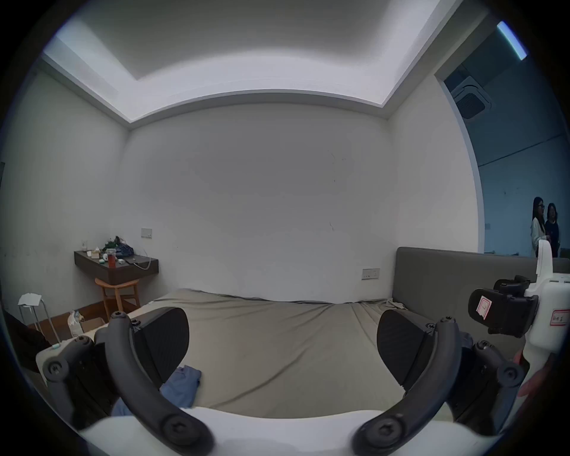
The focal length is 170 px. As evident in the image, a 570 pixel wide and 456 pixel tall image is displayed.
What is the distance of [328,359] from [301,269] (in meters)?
0.785

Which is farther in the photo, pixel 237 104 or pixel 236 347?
pixel 237 104

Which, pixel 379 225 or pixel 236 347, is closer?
pixel 236 347

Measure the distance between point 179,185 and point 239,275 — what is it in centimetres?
101.2

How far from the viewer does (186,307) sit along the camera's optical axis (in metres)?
0.984

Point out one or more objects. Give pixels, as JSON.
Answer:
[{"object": "blue fabric", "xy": [181, 387]}]

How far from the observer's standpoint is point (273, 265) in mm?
1345

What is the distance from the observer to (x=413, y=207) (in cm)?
115.2

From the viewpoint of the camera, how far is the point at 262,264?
1.346m

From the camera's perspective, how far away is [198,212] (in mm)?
1360

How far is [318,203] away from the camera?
1359 mm

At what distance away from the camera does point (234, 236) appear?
4.443 feet

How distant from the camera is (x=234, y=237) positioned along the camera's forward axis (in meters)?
1.354

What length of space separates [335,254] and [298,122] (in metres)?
1.246

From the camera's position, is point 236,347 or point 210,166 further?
point 210,166

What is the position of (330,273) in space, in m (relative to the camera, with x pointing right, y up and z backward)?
(0.377, -0.376, -1.340)

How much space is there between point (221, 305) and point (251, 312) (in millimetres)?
246

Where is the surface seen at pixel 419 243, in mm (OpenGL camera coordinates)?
(1070, -118, -1061)
